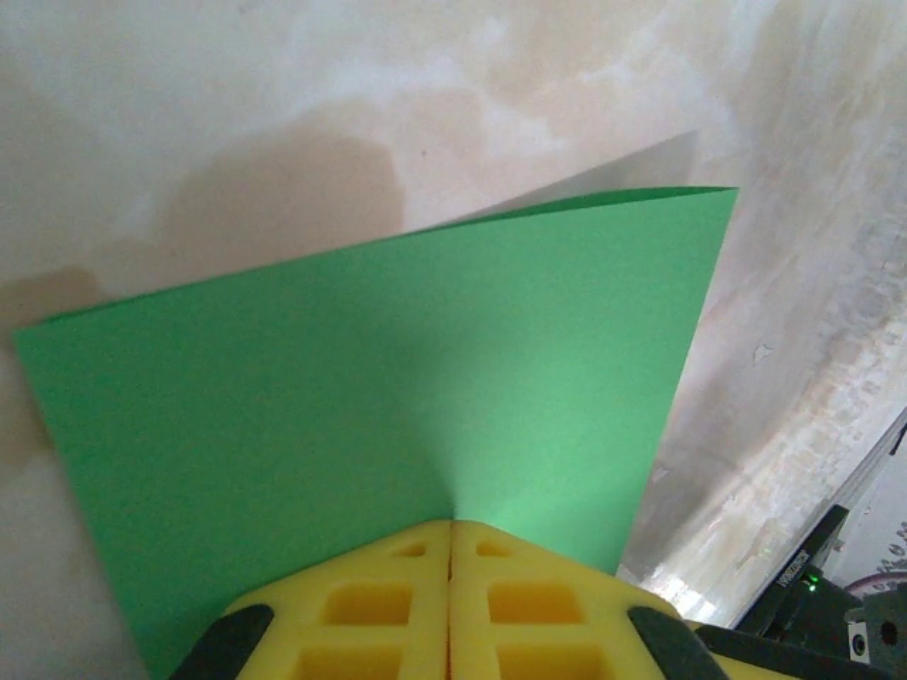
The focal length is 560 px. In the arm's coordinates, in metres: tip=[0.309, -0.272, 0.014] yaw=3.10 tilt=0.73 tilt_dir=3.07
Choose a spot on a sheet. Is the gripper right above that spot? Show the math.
Sheet: at (383, 367)
Spot straight below the gripper: (445, 544)
Offset right in the image: about -0.014 m
Offset up in the image: about 0.041 m
Image right, in the arm's axes = (cos(yaw), sin(yaw)) = (cos(3.10), sin(3.10)) = (-0.999, 0.042)
Image up, in the arm's axes = (-sin(yaw), cos(yaw)) = (-0.042, -0.999)
Move = offset right * image right + offset up * image up = -0.014 * (-0.999, 0.042) + 0.041 * (-0.042, -0.999) = (0.012, -0.042) m
Goal = tip + move = (0.309, -0.272) + (0.012, -0.042) = (0.321, -0.314) m
Length of the move = sqrt(0.012^2 + (-0.042)^2) = 0.044 m
Lined up (within 0.02 m)? 0.044 >= 0.02, so no
